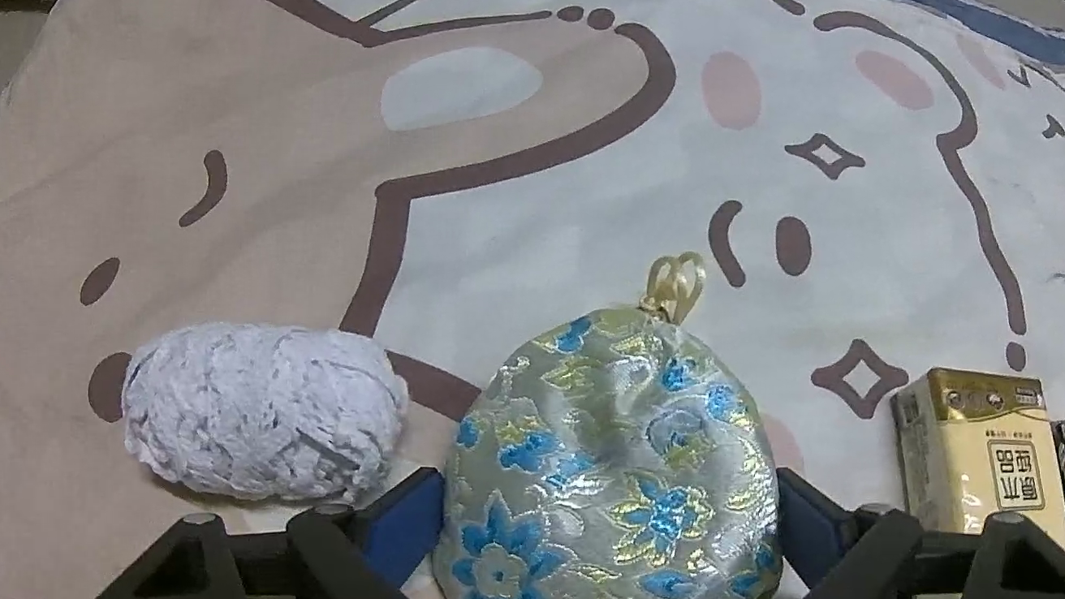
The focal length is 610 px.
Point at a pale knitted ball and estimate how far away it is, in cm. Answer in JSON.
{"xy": [230, 410], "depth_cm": 12.5}
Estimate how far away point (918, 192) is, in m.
0.237
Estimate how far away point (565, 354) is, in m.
0.142
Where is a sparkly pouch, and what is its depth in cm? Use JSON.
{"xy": [613, 494], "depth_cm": 12.7}
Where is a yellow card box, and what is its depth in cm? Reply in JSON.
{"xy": [978, 454], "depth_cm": 15.3}
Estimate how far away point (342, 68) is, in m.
0.229
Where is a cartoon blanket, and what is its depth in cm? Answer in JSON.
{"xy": [446, 142], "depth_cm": 21.4}
